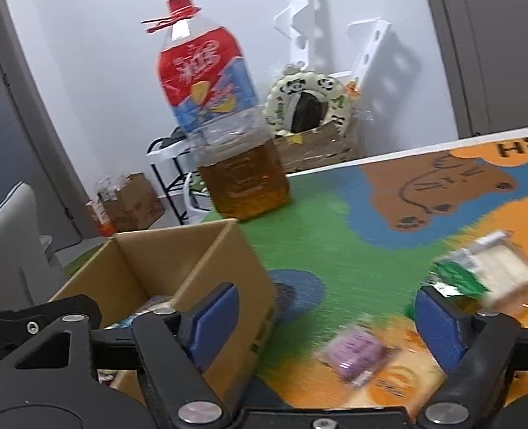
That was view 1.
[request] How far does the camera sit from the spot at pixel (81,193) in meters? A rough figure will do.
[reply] Roughly 2.7 m.
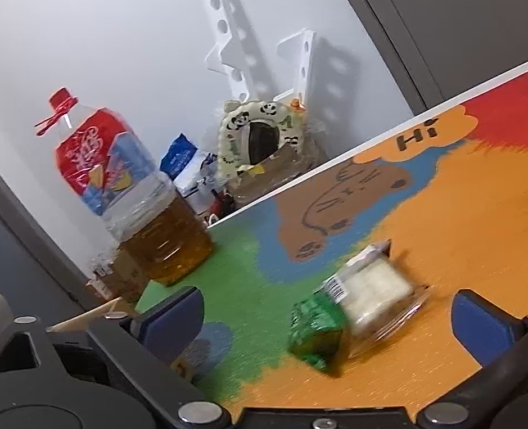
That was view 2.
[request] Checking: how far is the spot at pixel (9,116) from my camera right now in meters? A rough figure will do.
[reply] Roughly 2.3 m.
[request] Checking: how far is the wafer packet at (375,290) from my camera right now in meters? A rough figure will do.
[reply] Roughly 0.3 m.
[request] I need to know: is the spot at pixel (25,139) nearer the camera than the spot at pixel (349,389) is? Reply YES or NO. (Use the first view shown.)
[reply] NO.
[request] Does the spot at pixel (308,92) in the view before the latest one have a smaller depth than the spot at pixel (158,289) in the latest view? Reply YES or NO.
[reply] NO.
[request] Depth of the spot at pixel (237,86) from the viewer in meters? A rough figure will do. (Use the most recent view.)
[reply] Roughly 1.8 m.
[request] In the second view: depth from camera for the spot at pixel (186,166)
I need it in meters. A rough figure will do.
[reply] Roughly 2.1 m.
